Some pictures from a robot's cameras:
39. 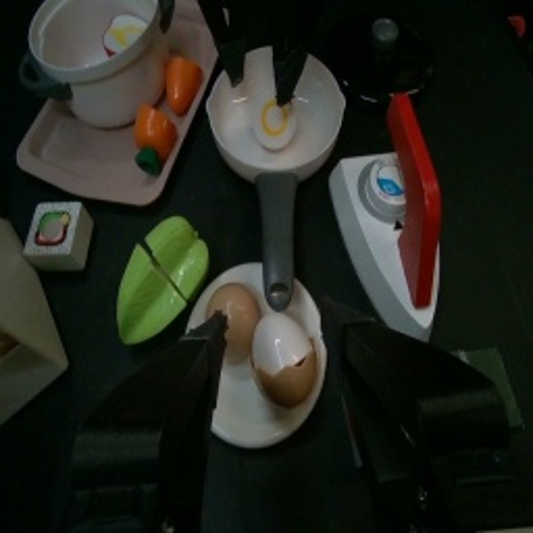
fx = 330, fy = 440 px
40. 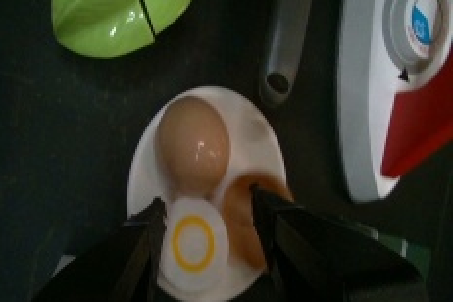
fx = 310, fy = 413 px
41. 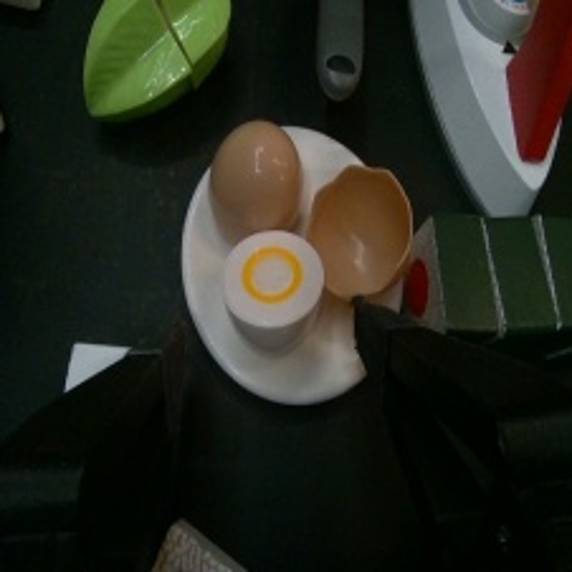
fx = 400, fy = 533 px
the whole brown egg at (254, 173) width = 37 millimetres.
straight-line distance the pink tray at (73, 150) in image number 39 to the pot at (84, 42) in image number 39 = 90 millimetres.
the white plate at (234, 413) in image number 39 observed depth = 217 millimetres.
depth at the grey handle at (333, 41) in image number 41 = 175 millimetres.
